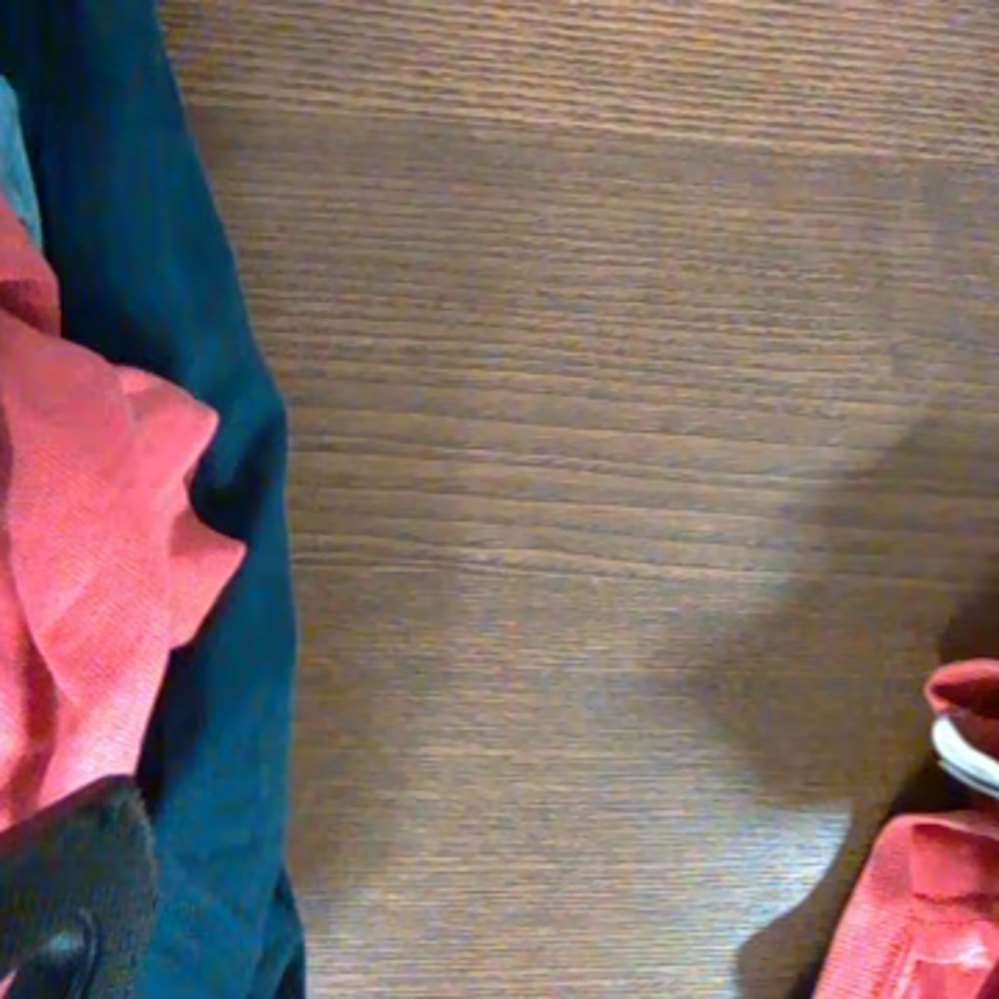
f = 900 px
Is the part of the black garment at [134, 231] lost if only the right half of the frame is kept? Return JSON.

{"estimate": "yes"}

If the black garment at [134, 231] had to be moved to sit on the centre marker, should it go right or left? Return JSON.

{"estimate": "right"}

